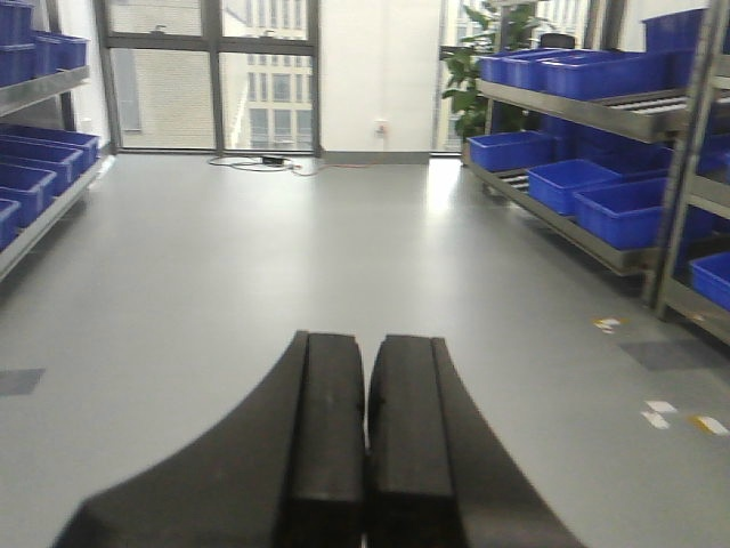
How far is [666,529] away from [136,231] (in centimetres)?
254.7

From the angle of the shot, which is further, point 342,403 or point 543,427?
point 543,427

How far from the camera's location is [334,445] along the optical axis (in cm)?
8.7

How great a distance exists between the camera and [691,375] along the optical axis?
188.6 cm

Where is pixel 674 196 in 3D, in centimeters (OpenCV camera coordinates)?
(129.7, -21.0, 229.1)

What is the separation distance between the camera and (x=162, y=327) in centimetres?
197.5

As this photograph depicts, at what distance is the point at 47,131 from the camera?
10.541 ft

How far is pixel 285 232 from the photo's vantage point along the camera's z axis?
2988mm

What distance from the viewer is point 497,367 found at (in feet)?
5.947

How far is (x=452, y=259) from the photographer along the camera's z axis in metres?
2.727

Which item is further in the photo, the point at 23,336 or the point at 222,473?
the point at 23,336

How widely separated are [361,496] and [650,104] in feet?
9.428

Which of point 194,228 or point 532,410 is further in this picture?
point 194,228

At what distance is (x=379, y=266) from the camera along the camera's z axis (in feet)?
8.555

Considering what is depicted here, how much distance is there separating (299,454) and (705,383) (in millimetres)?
2140

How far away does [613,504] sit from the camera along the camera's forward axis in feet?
4.239

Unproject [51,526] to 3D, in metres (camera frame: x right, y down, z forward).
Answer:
(-0.620, 0.573, 1.173)

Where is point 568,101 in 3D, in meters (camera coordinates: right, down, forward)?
(1.063, -0.728, 2.792)

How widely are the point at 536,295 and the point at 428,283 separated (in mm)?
456

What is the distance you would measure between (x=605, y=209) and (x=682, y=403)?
98.8cm

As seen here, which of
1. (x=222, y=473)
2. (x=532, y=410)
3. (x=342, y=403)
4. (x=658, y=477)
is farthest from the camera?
(x=532, y=410)

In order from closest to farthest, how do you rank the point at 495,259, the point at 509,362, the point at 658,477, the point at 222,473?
the point at 222,473, the point at 658,477, the point at 509,362, the point at 495,259

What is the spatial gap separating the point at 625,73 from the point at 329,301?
72.62 inches
